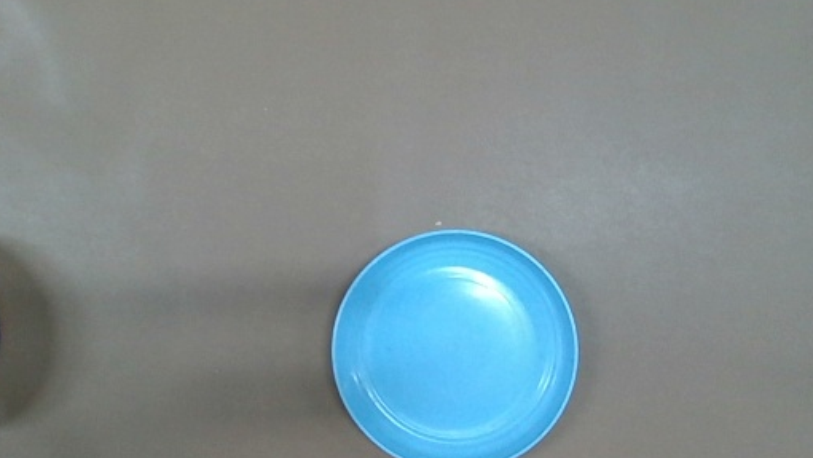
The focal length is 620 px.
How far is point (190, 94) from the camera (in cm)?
51.8
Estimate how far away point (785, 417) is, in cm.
49.9
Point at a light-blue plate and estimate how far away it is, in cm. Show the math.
Location: (456, 343)
Edge pixels: (332, 351), (577, 351)
Span in pixels = 577 - 332 = 245 px
Physical span ≈ 19.8 cm
Distance from the camera = focal length × physical span / span in pixels = 620 × 19.8 / 245 = 50.1 cm
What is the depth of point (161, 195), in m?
0.53
